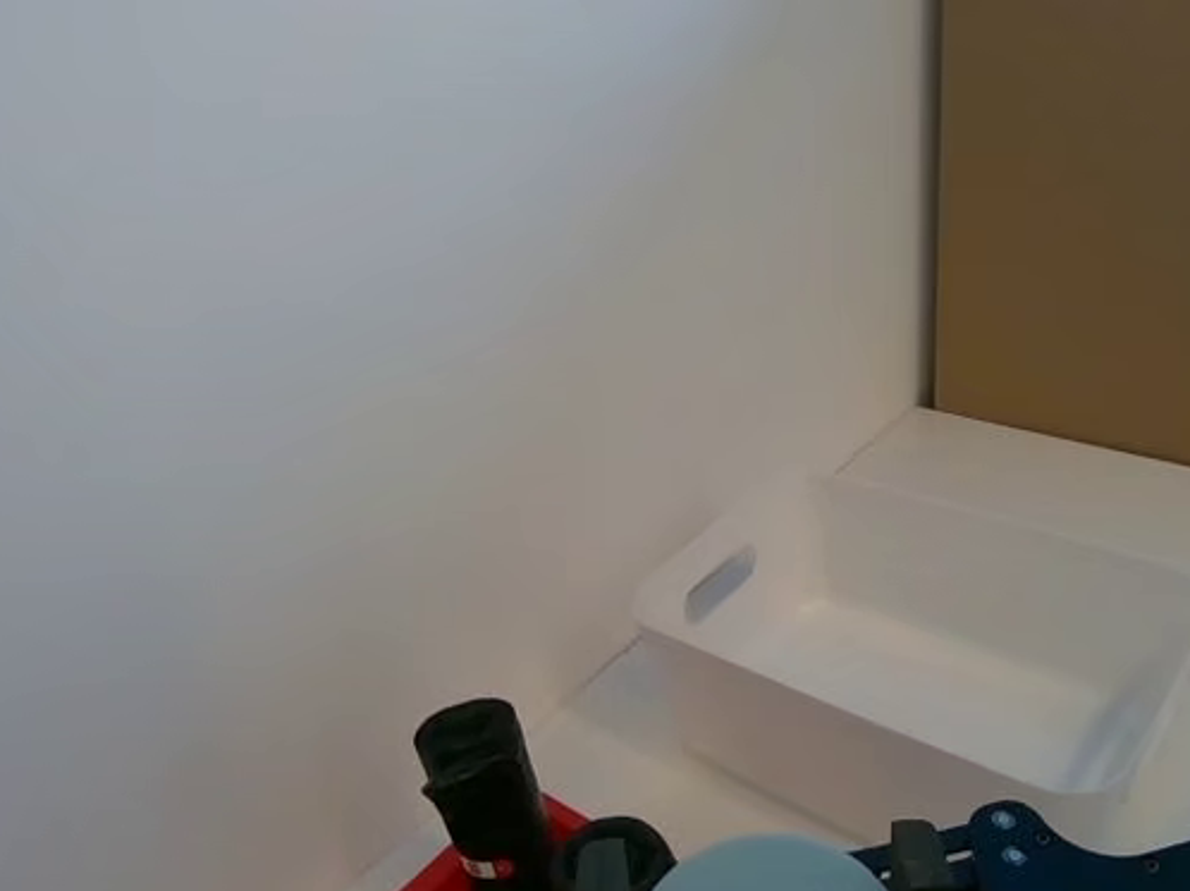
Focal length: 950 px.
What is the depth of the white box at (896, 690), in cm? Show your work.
True size ≈ 22.2 cm
Endpoints: (855, 834), (950, 506)
Size in pixels = √((950 - 855)² + (834 - 506)²) = 341 px
Distance from the camera = focal length · true size / size in pixels = 950 · 22.2 / 341 = 61.8 cm
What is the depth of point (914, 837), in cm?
18.0
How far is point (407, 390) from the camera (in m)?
0.504
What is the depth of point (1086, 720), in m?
0.608
